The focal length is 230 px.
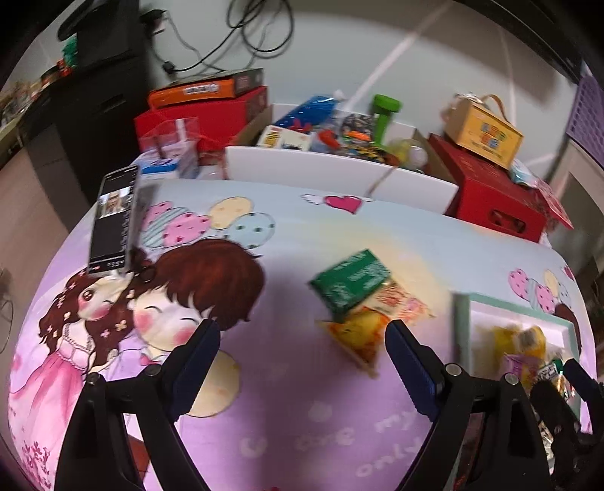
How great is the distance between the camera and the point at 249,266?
243 mm

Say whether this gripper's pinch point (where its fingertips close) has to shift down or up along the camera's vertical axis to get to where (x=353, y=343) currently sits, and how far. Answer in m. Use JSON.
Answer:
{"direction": "down", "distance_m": 0.033}

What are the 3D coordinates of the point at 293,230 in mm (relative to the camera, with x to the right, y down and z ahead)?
(-9, -36, 279)

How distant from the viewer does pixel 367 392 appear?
171 millimetres

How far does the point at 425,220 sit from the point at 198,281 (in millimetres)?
325

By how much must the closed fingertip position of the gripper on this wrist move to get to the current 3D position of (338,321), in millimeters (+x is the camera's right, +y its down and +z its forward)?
(34, 19, 67)

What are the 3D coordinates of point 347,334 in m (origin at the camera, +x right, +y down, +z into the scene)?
(0.038, 0.060, 0.181)

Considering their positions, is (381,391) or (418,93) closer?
(381,391)

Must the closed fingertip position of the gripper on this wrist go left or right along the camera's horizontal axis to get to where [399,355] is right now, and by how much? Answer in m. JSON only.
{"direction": "right", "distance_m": 0.045}

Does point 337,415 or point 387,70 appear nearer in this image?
point 337,415

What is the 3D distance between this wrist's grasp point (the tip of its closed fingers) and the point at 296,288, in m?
0.101

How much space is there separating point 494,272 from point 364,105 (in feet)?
1.685

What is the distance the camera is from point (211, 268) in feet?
0.779

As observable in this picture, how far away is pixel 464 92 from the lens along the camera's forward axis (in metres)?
0.378

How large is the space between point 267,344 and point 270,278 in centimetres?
7.0

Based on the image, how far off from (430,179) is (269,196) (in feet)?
0.865

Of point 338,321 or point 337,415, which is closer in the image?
point 337,415

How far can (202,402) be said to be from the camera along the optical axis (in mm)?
155

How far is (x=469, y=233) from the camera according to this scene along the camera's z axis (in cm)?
31.1

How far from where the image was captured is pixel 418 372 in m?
0.074

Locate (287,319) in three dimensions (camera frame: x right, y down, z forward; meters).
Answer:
(-0.012, 0.055, 0.210)

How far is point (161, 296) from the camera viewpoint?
0.686 feet

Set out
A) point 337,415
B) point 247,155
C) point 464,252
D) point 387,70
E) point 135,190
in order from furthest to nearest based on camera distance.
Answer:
point 387,70 → point 247,155 → point 464,252 → point 135,190 → point 337,415

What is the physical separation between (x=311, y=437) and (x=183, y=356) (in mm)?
136

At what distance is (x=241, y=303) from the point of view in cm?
21.6

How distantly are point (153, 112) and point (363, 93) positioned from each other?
53.2 cm

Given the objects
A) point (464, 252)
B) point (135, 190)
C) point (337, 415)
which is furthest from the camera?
point (464, 252)
